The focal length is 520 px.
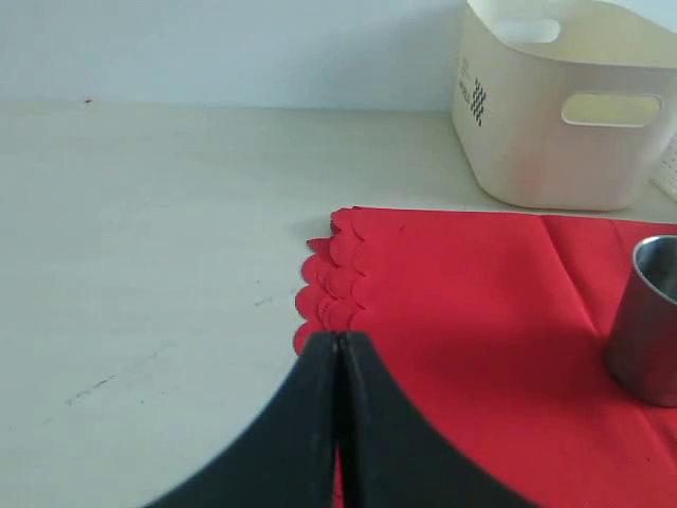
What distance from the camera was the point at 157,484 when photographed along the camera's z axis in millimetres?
265

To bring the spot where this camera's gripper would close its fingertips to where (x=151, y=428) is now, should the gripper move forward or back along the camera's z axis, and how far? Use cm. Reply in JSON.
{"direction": "forward", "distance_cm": 17.0}

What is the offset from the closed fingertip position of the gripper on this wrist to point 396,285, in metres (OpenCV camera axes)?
(0.042, 0.009, 0.265)

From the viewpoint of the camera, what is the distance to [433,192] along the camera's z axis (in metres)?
0.51

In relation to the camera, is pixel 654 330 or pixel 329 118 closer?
pixel 654 330

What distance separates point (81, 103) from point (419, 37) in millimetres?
420

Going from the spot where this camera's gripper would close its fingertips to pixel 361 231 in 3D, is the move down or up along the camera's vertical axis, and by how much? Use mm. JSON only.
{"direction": "up", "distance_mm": 31}

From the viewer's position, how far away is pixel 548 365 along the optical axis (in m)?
0.33

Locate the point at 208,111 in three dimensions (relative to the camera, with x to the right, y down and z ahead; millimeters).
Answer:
(-157, -146, 642)

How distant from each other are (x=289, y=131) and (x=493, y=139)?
0.23 metres

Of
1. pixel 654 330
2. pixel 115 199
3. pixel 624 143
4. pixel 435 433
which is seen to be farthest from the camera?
pixel 115 199

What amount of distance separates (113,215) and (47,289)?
0.10 m

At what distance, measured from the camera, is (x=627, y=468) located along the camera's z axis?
275 millimetres

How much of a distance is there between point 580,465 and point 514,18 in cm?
49.7

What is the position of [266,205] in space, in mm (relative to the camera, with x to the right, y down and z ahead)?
(-65, -23, 475)

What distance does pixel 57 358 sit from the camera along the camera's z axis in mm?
327

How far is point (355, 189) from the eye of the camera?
503 mm

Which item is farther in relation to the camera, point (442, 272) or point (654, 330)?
point (442, 272)

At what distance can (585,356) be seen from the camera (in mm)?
336

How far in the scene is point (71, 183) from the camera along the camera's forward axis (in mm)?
495

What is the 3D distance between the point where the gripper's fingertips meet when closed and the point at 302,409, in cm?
3.8

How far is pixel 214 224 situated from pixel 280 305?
0.385 ft

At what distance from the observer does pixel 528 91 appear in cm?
45.0

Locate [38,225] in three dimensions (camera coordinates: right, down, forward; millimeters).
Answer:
(-249, -4, 439)

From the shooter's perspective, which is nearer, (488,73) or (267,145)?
(488,73)

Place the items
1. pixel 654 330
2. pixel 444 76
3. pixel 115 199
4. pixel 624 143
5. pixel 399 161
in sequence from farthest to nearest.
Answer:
1. pixel 444 76
2. pixel 399 161
3. pixel 115 199
4. pixel 624 143
5. pixel 654 330

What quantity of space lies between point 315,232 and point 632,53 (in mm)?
422
